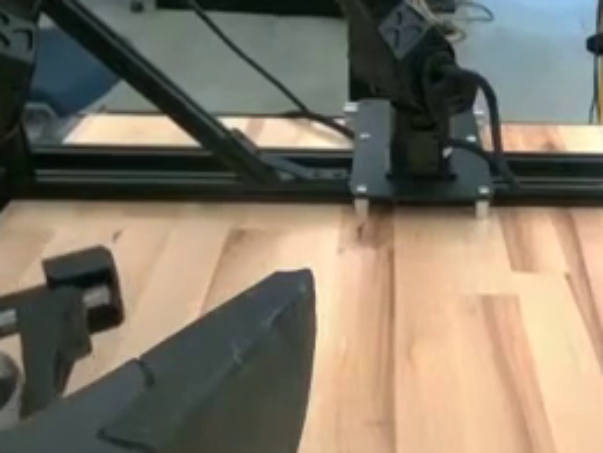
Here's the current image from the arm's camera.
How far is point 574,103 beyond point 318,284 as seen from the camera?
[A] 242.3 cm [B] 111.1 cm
[A] 242.3 cm

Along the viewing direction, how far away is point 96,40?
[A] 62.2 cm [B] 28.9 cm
[A] 62.2 cm

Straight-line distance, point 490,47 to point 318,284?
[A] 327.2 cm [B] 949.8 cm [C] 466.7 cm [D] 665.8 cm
[A] 327.2 cm

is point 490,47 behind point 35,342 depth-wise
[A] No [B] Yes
[B] Yes

